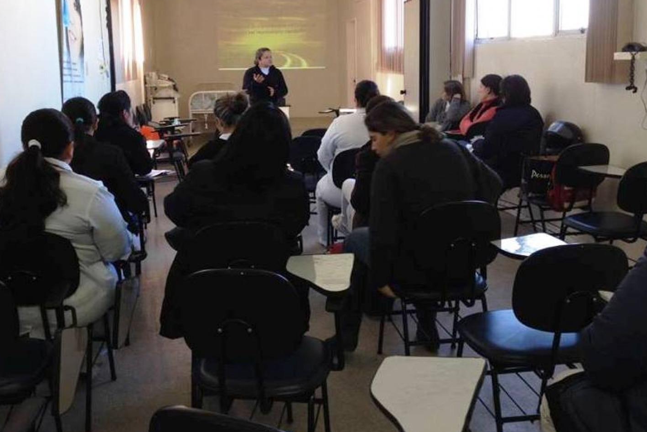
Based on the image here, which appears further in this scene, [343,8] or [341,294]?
[343,8]

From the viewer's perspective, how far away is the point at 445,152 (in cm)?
292

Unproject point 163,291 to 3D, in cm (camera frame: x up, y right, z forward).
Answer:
(-49, -103, 460)

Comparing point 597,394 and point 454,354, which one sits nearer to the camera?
point 597,394

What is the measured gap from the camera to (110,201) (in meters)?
2.83

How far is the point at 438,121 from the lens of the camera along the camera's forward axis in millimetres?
7772

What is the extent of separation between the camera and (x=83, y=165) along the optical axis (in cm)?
374

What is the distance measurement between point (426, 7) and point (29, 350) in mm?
6882

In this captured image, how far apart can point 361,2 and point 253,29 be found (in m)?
2.26

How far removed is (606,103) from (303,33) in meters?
9.71

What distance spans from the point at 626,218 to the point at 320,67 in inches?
417

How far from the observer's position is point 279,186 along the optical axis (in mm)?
2764

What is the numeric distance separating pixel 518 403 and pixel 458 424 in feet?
5.27

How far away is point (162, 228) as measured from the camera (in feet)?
20.5

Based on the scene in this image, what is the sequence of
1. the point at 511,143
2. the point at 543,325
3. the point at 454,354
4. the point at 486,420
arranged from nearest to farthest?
the point at 543,325 → the point at 486,420 → the point at 454,354 → the point at 511,143

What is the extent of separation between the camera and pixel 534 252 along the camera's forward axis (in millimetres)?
2149

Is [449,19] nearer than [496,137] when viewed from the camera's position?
No

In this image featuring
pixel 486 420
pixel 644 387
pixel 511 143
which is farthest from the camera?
pixel 511 143

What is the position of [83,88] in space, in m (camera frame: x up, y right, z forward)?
(1.10, -2.08, 6.17)

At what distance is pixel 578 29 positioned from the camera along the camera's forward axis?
5.41 meters

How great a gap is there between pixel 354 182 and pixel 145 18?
918 centimetres

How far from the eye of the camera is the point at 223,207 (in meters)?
2.73

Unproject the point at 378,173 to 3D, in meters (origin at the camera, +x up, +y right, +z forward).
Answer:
(0.17, 0.22, 2.82)
